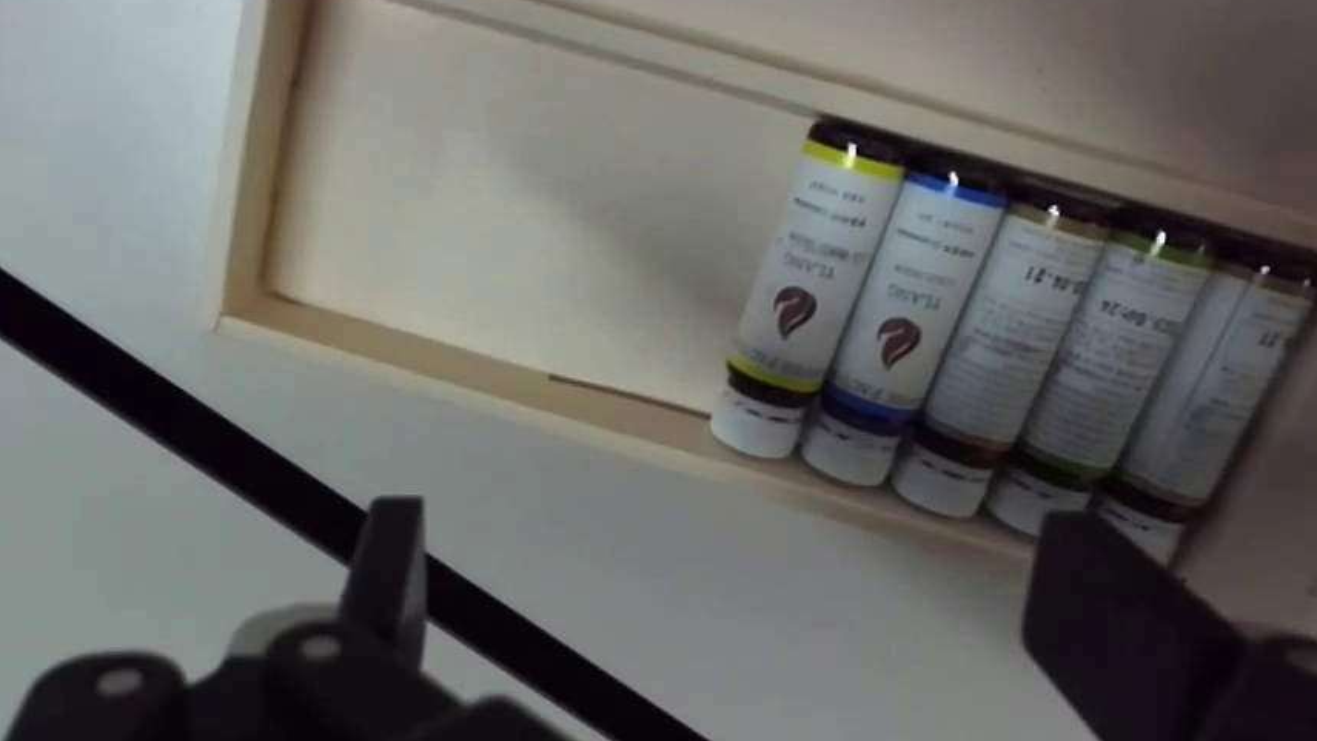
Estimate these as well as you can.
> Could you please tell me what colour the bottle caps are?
The bottle caps are white.
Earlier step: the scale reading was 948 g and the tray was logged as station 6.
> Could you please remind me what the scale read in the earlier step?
It read 948 g.
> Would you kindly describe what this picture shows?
Five small labelled bottles with white caps lie side by side at one end of a shallow, pale wooden tray, with dark gripper fingers visible at the bottom of the view.
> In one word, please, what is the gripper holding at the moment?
Nothing
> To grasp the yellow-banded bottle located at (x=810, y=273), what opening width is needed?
23 millimeters.
